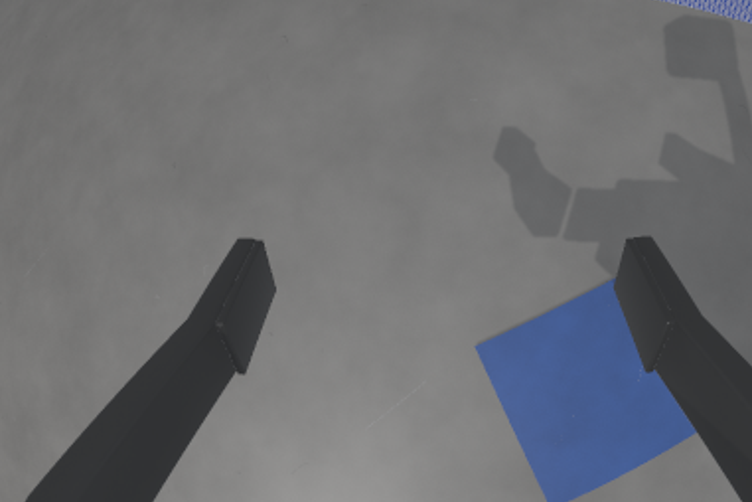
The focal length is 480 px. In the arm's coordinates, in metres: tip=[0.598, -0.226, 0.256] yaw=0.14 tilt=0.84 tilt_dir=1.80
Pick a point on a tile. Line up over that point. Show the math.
Tile: at (581, 396)
Going straight down, the gripper lands at: (473, 306)
Gap right in the image ≈ 0.061 m
Gap up in the image ≈ -0.055 m
Image right, in the arm's axes = (cos(yaw), sin(yaw)) = (cos(0.14), sin(0.14)) = (0.990, 0.140)
Image up, in the arm's axes = (-sin(yaw), cos(yaw)) = (-0.140, 0.990)
Move = gap right * image right + gap up * image up = 0.061 * (0.990, 0.140) + (-0.055) * (-0.140, 0.990) = (0.068, -0.046) m
New position = tip + move = (0.598, -0.226) + (0.068, -0.046) = (0.666, -0.272) m
Distance to move = sqrt(0.068^2 + (-0.046)^2) = 0.082 m
Already lined up (within 0.02 m)? 0.082 >= 0.02, so no
